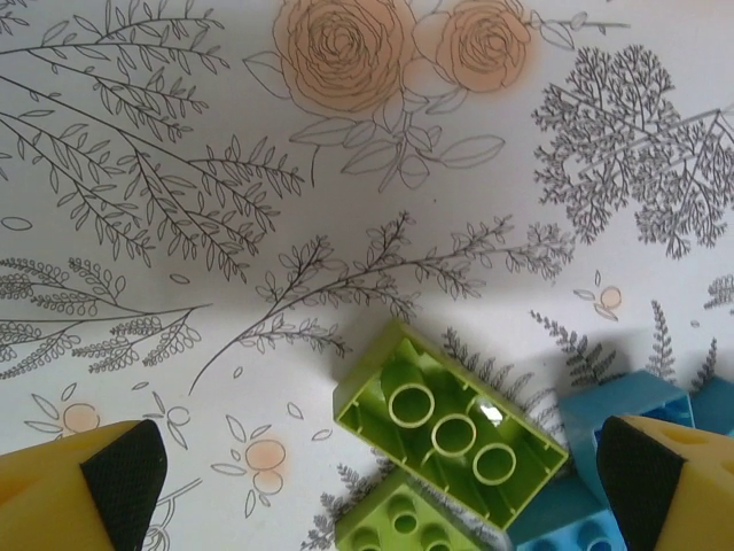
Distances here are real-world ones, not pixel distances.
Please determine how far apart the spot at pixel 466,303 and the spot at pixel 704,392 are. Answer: Approximately 9.4 cm.
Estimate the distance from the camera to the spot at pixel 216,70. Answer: Approximately 12.6 cm.
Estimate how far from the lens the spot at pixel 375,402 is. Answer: Approximately 13.7 cm.
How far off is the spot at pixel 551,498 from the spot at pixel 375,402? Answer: Approximately 7.4 cm.
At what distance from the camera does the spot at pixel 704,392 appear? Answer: Approximately 15.6 cm.
